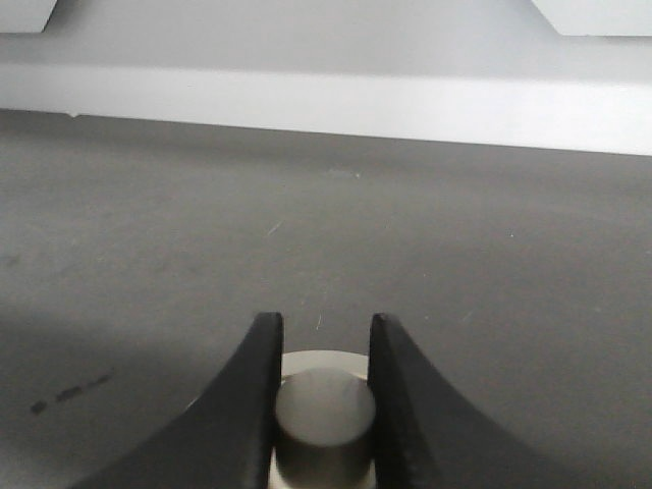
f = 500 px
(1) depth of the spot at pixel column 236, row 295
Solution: 13.4 inches
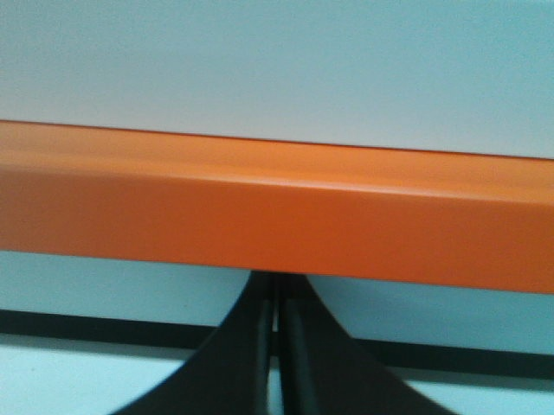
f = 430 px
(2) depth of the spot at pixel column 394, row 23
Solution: 3.2 inches
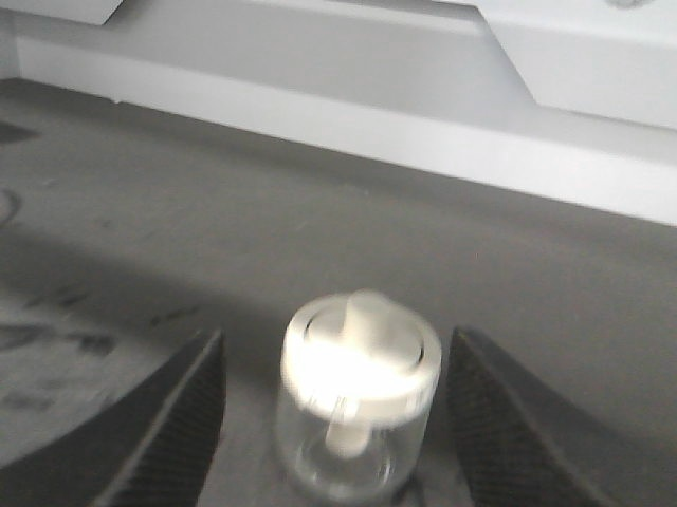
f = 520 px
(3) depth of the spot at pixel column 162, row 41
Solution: 35.0 inches
